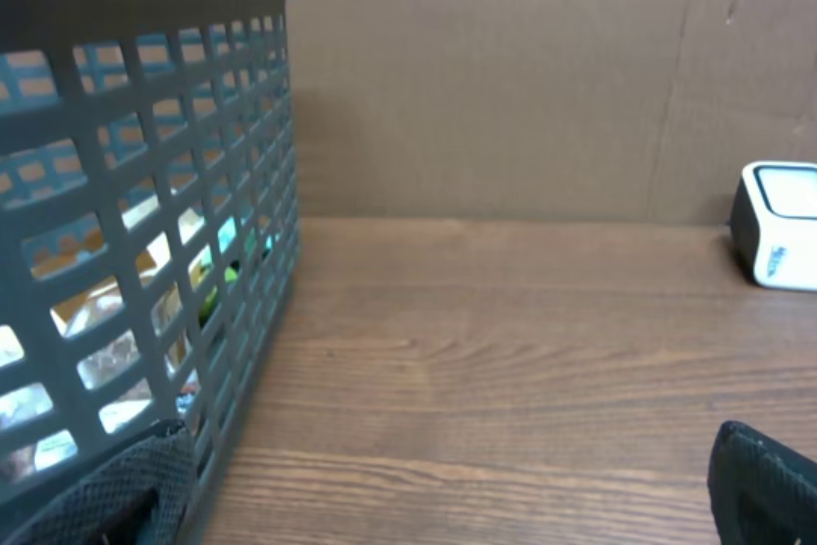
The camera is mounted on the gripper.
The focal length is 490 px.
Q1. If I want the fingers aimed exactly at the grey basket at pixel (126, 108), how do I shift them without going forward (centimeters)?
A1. left by 10.5 cm / up by 5.1 cm

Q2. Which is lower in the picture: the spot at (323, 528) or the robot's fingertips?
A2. the spot at (323, 528)

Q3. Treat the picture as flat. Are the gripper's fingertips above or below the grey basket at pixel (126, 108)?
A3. below

